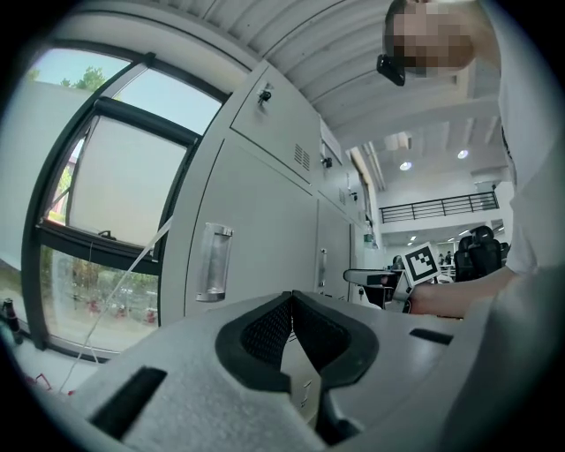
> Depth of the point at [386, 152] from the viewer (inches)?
150.0
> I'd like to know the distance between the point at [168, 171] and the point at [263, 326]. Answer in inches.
41.9
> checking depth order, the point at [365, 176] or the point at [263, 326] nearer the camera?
point at [263, 326]
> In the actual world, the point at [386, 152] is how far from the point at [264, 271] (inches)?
228.8
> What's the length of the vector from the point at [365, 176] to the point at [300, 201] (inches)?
228.7
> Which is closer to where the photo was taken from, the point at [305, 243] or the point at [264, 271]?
point at [264, 271]
